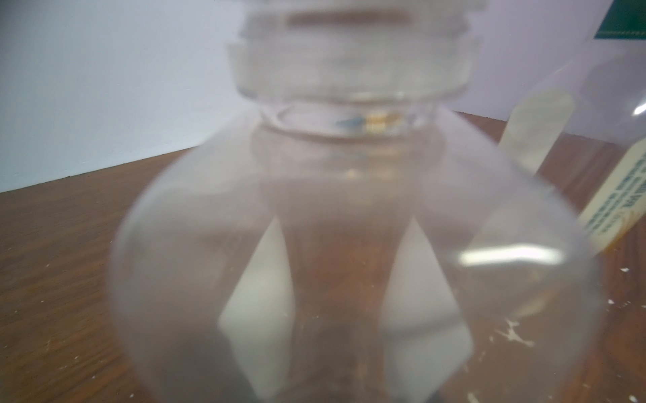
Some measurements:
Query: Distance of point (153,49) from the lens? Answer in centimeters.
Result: approximately 37.1 cm
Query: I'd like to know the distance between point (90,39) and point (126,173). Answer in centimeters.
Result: approximately 18.3 cm
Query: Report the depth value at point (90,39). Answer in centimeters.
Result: approximately 32.8 cm
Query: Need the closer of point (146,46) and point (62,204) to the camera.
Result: point (62,204)
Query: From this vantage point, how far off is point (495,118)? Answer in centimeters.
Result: approximately 58.1 cm
